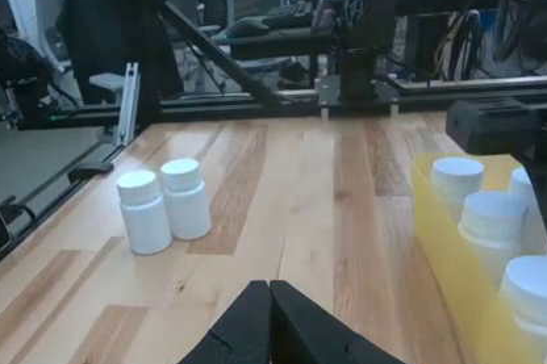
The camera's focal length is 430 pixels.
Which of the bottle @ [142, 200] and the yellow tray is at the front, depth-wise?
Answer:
The yellow tray sits closer.
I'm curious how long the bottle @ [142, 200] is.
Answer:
It's 7.8 centimetres long.
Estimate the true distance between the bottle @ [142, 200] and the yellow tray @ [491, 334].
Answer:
About 27.3 centimetres.
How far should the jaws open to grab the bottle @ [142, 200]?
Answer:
3.7 centimetres wide.
